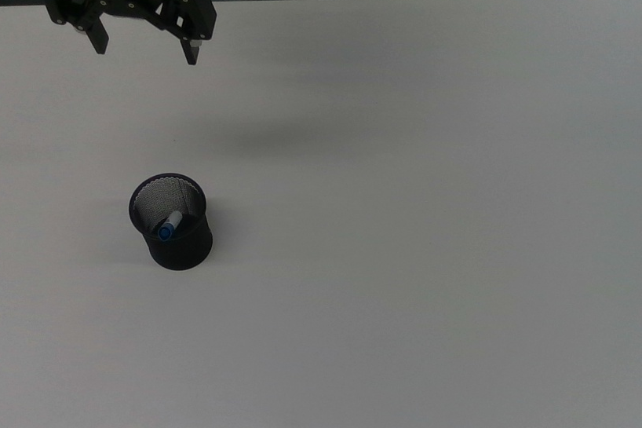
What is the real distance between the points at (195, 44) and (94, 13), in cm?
9.3
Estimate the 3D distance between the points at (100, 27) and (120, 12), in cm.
6.4
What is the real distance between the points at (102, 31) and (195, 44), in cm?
10.0
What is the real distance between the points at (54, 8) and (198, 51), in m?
0.132
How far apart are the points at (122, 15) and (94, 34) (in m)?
0.057
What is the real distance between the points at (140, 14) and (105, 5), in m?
0.030
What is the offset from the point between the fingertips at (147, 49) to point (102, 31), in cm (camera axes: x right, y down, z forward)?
-4.2, -1.5, -0.9
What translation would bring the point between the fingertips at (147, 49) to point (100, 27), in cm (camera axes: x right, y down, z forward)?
-4.3, -1.7, -1.6
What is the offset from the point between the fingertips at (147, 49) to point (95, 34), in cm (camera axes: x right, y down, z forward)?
-4.5, -0.7, -2.4
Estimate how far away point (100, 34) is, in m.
0.688
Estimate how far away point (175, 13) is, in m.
0.637
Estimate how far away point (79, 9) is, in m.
0.655
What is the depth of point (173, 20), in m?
0.634
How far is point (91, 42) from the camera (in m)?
0.681
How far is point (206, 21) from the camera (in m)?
0.642
